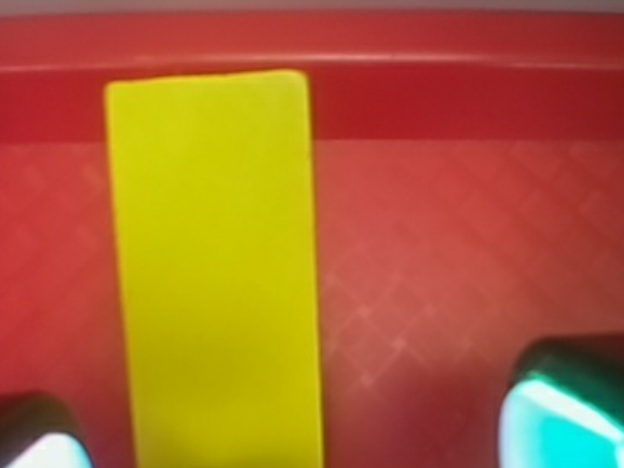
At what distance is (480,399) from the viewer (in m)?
0.092

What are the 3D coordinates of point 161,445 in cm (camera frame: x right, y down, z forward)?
(-2.3, 3.2, 8.3)

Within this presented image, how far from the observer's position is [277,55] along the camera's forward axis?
0.092 m

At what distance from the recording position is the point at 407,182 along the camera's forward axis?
10.0 centimetres

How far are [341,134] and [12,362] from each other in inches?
2.73

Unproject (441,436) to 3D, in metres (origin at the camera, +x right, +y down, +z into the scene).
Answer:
(0.021, 0.033, 0.091)

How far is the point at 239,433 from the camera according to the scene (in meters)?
0.083

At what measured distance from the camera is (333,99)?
0.318 ft

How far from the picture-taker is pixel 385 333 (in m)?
0.095

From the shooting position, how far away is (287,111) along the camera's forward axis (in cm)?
8.0

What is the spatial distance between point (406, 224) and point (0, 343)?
0.239 feet

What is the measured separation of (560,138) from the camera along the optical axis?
10.2cm

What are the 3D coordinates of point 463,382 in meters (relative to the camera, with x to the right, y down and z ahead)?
(0.025, 0.025, 0.093)

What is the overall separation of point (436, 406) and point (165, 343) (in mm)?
45

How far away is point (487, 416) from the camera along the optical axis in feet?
0.302

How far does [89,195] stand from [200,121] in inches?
1.27

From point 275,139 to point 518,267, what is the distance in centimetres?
4.9
